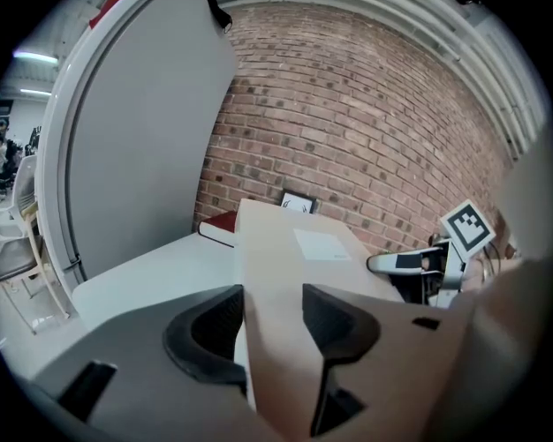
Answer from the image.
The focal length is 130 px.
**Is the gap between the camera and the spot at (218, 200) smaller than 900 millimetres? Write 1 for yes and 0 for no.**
1

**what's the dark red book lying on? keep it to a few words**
A white tabletop

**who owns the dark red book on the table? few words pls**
Can't tell from the photo

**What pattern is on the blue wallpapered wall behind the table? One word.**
Brick

